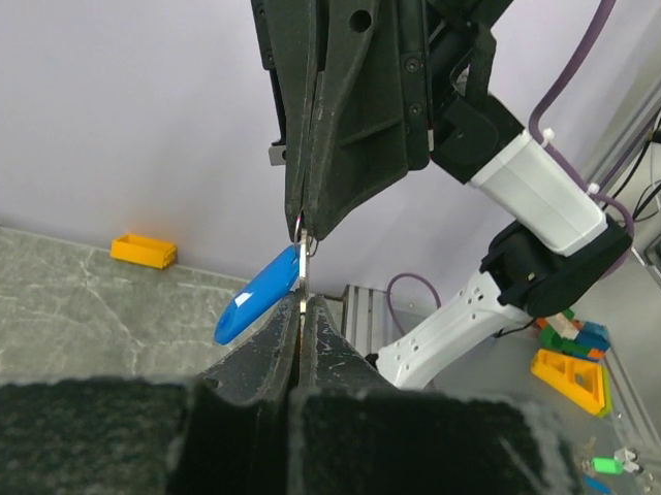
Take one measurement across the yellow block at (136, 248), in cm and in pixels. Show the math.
Actual span ≈ 11.3 cm
Edge pixels: (112, 243), (175, 258)
Span in the image = √((175 − 112)² + (258 − 243)²) = 65 px
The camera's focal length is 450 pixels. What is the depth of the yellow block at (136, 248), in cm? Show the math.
Depth = focal length × actual span ÷ span in the image = 450 × 11.3 ÷ 65 = 78.2 cm
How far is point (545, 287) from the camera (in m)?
0.440
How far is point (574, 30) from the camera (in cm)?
59.9
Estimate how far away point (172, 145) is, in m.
0.728
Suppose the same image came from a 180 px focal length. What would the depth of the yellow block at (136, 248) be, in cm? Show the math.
Depth = focal length × actual span ÷ span in the image = 180 × 11.3 ÷ 65 = 31.3 cm
